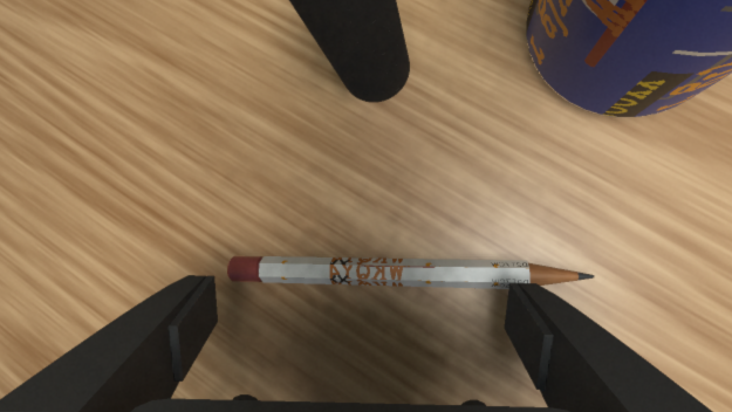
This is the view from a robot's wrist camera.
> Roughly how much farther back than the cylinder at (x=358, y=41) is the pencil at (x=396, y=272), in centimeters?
3.6 cm.
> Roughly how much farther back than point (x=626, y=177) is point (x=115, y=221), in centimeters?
3.4 cm.
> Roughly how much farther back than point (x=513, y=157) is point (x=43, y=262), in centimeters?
3.1 cm.
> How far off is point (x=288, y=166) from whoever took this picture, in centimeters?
18.3 cm.
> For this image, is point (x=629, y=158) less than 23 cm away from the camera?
Yes.
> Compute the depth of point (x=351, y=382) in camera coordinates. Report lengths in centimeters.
17.1 cm.
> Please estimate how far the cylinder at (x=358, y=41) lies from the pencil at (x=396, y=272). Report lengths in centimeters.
7.8 cm.
